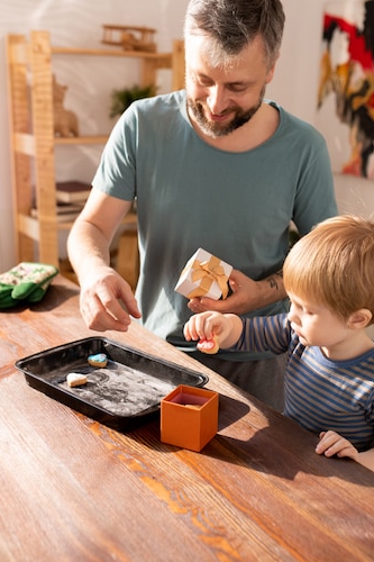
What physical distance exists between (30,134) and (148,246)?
7.01ft

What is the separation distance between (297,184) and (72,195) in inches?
83.3

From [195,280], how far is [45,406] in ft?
1.36

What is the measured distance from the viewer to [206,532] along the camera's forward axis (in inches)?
37.6

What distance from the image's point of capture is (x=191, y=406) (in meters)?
1.18

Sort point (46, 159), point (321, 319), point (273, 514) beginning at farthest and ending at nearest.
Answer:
1. point (46, 159)
2. point (321, 319)
3. point (273, 514)

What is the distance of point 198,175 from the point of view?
167 cm

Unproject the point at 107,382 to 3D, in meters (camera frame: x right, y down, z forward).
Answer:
(-0.18, 0.22, 1.42)

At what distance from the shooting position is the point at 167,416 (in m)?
1.18

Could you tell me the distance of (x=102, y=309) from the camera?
1367 mm

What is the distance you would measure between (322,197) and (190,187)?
357mm

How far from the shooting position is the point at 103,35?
3.71 m

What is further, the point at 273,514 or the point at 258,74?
the point at 258,74

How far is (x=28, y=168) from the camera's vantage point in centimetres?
365

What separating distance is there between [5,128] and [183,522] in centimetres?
306

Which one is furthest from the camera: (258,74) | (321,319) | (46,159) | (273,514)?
(46,159)

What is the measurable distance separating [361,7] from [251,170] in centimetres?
271

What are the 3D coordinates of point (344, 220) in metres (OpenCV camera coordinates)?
(0.32, -0.12, 1.30)

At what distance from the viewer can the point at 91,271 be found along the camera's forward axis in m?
1.49

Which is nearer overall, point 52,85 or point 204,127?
point 204,127

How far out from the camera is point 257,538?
0.94 m

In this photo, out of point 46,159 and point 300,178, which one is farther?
point 46,159

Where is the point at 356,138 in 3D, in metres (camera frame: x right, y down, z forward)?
(1.06, -0.89, 4.01)
